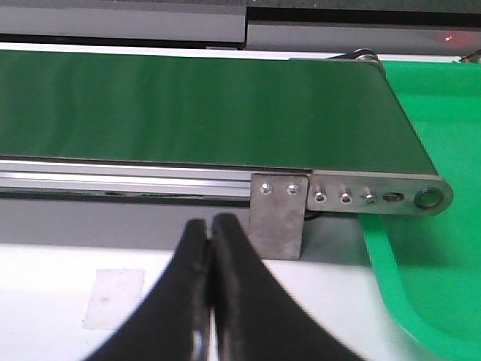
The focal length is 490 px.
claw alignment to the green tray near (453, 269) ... 15.1 centimeters right, 12.7 centimeters down
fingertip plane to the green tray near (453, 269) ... 16.4 centimeters
